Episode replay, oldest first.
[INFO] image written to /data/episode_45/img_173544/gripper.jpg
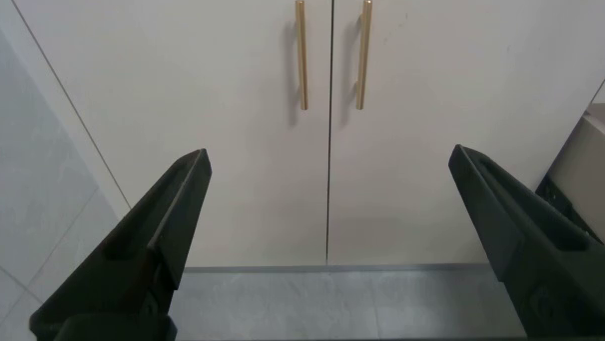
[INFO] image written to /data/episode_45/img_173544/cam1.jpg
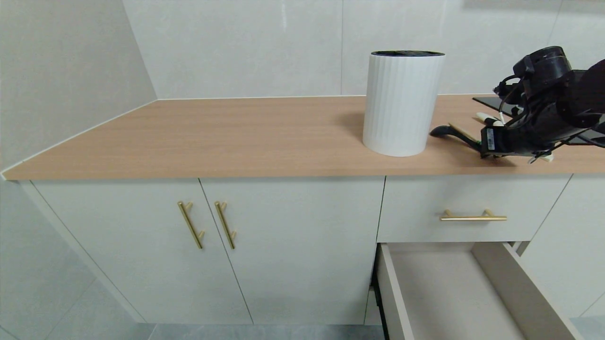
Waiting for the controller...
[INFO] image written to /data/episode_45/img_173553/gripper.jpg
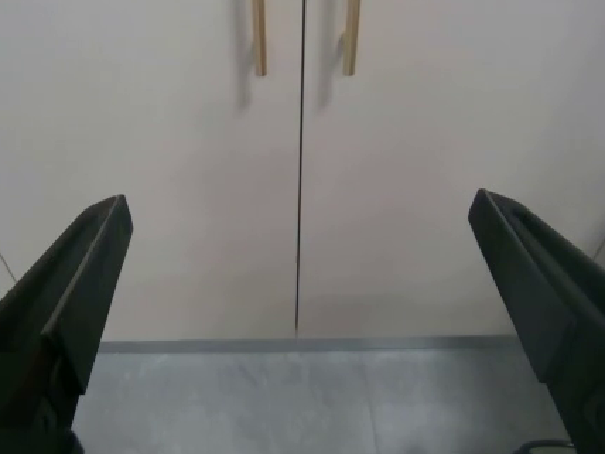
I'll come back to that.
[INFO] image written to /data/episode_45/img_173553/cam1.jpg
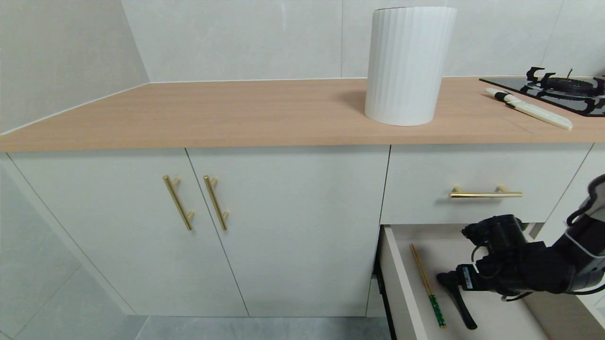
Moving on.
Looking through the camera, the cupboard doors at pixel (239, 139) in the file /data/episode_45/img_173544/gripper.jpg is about 544 mm away.
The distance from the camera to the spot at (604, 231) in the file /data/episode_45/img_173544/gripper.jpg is 486 mm.
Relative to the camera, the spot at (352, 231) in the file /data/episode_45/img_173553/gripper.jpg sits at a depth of 594 mm.
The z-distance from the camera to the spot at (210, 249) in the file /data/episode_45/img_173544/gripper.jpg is 757 mm.
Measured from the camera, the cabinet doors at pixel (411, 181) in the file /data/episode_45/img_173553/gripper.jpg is 546 mm away.
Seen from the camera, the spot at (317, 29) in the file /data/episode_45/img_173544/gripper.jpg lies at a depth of 421 mm.
